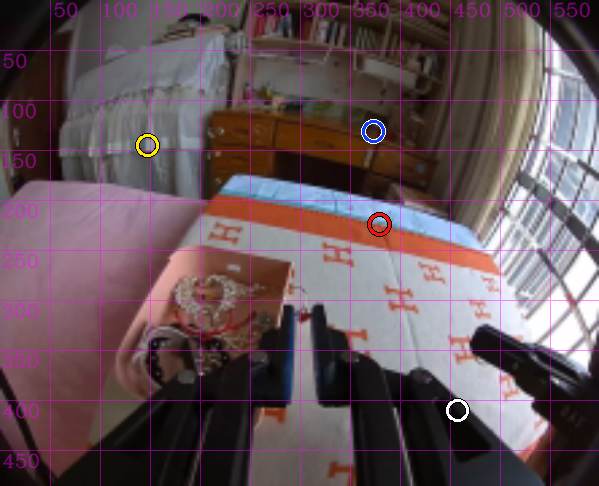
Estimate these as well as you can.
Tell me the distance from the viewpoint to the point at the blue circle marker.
114.5 cm
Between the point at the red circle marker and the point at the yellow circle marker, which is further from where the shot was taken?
the point at the yellow circle marker
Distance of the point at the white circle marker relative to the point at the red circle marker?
41.7 cm
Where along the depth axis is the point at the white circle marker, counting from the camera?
4.4 cm
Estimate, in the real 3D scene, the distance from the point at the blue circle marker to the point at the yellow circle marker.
127.8 cm
